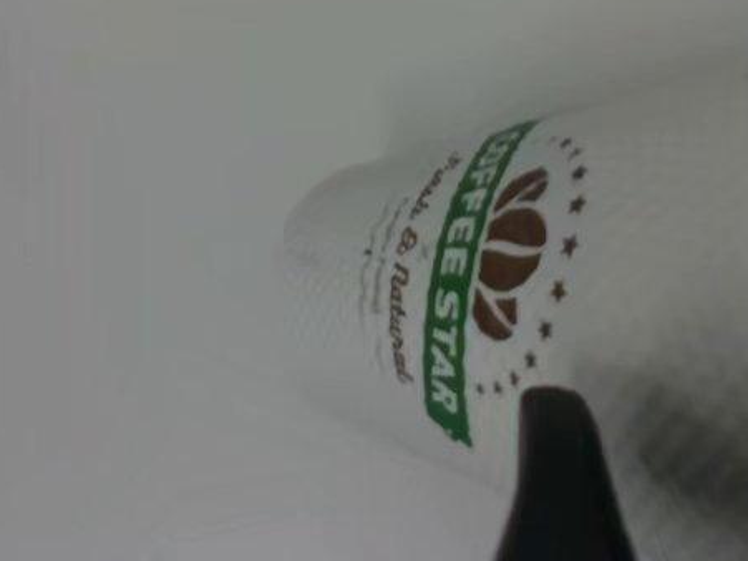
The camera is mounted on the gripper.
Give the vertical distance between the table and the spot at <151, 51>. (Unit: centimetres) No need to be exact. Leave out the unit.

0

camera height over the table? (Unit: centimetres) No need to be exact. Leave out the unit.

20

